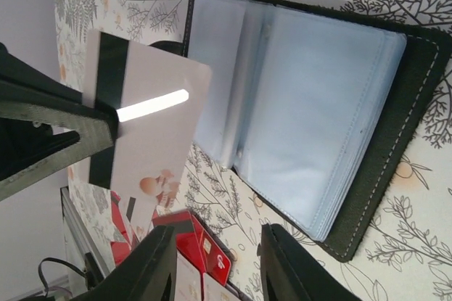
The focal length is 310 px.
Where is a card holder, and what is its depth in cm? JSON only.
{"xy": [301, 94], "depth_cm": 14.3}
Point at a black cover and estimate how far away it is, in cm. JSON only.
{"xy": [429, 47], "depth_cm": 10.4}
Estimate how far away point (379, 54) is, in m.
0.11
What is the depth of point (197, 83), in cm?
13.4
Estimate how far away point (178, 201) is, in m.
0.27
